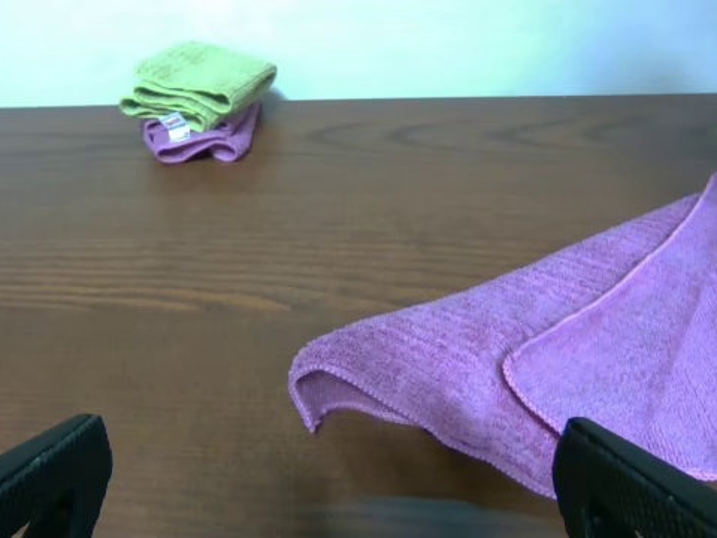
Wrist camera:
Which one is less deep in the scene, pixel <575, 236> or pixel <687, 159>?
pixel <575, 236>
Depth check: is pixel <447, 483> in front of pixel <450, 30> from the camera's point of view?
yes
Estimate how far pixel <575, 236> lies from pixel <687, 159> in the physical scene. In cm, please. Leave out the unit.
19.2
Which is the more distant of pixel <363, 420> and pixel <481, 172>?
pixel <481, 172>
What distance separates pixel <480, 452> from the camera (cm)? Leave out the unit.
24.6
